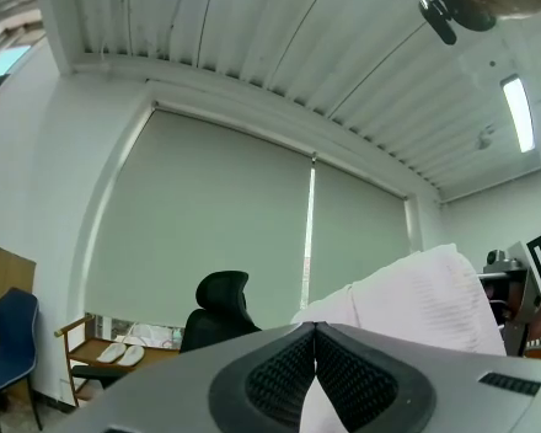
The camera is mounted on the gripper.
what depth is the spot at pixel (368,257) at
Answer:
roughly 194.2cm
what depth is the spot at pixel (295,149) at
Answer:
roughly 202.8cm
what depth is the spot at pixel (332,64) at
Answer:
roughly 137.1cm
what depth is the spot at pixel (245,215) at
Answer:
roughly 165.9cm
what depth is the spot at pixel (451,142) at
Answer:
roughly 164.3cm
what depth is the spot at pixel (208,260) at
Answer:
roughly 145.7cm
